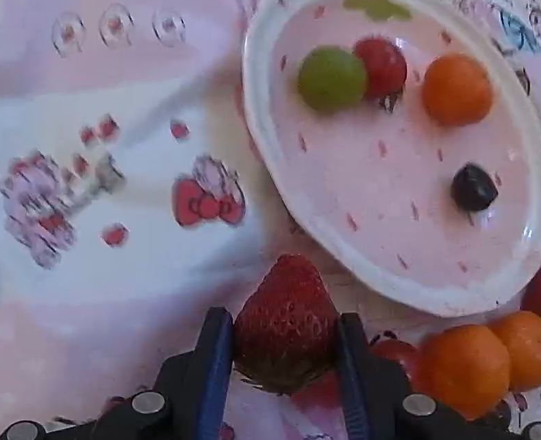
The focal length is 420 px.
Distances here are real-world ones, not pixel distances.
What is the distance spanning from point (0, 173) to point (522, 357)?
0.240m

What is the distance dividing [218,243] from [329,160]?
0.241 feet

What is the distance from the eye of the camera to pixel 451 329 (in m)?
0.170

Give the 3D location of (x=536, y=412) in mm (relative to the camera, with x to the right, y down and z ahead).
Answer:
(148, 109, 186)

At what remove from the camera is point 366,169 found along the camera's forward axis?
201mm

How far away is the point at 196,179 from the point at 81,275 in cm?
5.6

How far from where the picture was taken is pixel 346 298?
0.565ft

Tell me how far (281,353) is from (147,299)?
0.177 ft

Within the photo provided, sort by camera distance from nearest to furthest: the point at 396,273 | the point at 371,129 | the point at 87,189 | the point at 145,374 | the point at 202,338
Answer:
the point at 202,338
the point at 145,374
the point at 87,189
the point at 396,273
the point at 371,129

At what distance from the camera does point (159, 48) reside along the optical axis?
0.165 meters

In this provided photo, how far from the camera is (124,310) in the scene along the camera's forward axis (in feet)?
0.424

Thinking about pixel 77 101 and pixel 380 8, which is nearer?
pixel 77 101

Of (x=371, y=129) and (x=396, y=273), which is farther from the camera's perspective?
(x=371, y=129)

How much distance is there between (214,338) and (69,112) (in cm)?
11.1

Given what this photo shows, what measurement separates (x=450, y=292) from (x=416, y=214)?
0.156 feet

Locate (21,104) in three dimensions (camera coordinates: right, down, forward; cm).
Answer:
(-10.0, -4.6, 14.5)

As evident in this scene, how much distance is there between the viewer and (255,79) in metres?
0.164

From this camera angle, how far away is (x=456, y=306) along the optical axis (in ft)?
0.548

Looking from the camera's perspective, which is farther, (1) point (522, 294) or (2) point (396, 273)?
(1) point (522, 294)

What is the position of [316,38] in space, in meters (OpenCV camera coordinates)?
(0.023, -0.094, 0.204)

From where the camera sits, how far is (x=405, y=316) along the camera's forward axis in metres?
0.181

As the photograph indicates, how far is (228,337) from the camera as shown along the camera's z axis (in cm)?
10.6

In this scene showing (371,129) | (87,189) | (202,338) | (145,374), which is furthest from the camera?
(371,129)
